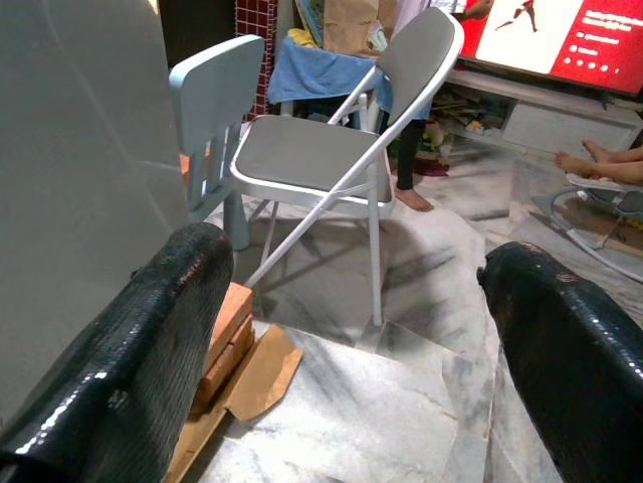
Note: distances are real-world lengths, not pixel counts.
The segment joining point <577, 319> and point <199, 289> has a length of 2.7 in.
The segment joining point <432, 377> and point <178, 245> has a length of 41.1 in.
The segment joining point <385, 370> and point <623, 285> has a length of 37.4 in.
